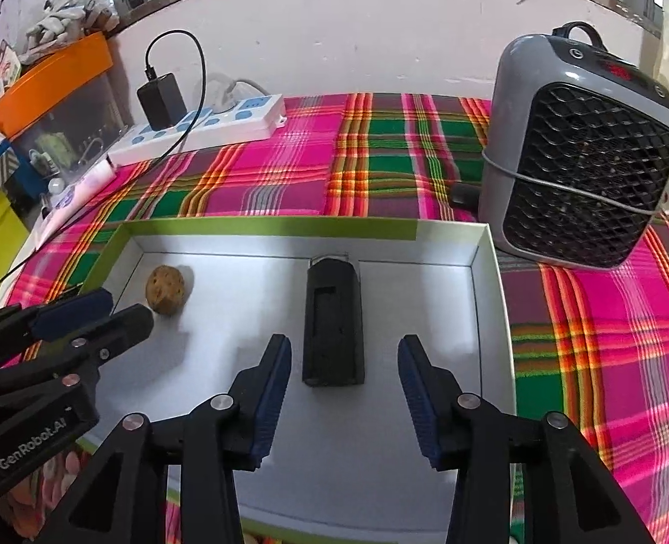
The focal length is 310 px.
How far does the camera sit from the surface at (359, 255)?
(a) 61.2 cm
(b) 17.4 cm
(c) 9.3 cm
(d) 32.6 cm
(b) 17.4 cm
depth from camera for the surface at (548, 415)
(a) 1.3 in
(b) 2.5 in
(b) 2.5 in
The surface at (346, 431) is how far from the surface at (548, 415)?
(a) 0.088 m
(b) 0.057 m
(a) 0.088 m
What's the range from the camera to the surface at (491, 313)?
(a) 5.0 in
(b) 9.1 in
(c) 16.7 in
(a) 5.0 in
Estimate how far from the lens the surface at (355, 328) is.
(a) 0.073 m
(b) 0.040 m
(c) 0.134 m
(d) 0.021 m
(c) 0.134 m
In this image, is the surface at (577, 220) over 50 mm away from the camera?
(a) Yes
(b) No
(a) Yes
